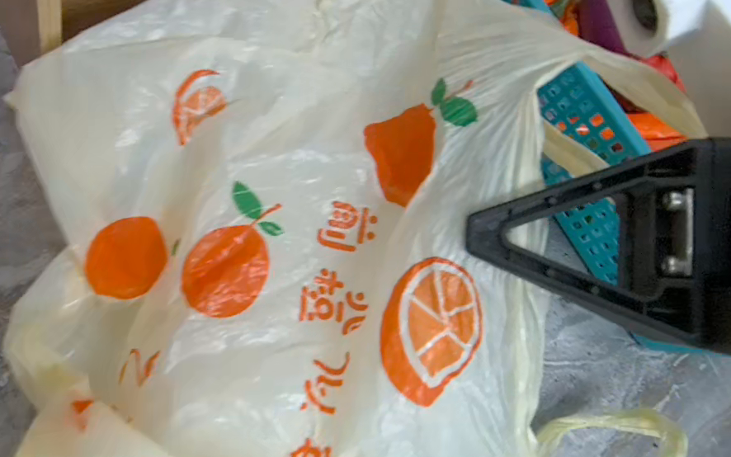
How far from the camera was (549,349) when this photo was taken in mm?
431

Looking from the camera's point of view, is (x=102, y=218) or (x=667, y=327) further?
(x=102, y=218)

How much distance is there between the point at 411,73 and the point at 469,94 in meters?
0.031

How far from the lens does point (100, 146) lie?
0.773 feet

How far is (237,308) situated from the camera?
213mm

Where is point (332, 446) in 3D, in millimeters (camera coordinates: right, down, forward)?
(-14, 76, 208)

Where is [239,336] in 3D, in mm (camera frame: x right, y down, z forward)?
(-50, 39, 209)

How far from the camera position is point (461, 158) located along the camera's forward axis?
24.1cm

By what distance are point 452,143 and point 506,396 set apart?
9.8cm

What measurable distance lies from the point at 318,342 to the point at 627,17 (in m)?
0.176

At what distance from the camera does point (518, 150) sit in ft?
0.787

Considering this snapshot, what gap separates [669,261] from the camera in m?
0.216

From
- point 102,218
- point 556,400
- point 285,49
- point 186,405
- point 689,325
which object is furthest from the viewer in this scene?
point 556,400

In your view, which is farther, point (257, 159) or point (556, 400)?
point (556, 400)

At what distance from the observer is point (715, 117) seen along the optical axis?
0.239m

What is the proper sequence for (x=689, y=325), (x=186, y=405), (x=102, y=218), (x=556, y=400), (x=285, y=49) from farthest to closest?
(x=556, y=400)
(x=285, y=49)
(x=102, y=218)
(x=689, y=325)
(x=186, y=405)

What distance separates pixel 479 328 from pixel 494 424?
0.118 ft

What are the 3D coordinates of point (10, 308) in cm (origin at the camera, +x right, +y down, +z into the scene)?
(-19.2, 4.1, 26.8)

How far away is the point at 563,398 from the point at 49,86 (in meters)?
0.378

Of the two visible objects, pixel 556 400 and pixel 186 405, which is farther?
pixel 556 400

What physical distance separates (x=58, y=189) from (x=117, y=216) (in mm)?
30

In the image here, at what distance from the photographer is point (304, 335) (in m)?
0.218

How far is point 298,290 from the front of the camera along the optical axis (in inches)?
8.82
